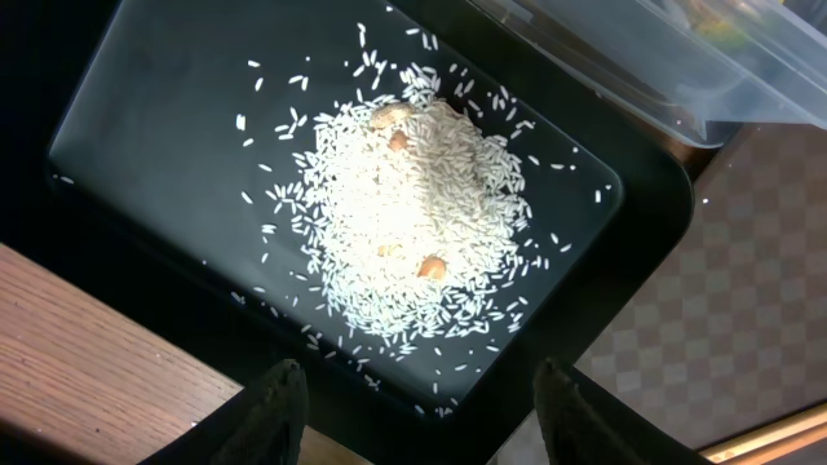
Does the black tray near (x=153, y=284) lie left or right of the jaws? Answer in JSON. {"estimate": "left"}
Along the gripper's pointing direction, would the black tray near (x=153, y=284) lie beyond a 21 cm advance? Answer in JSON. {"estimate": false}
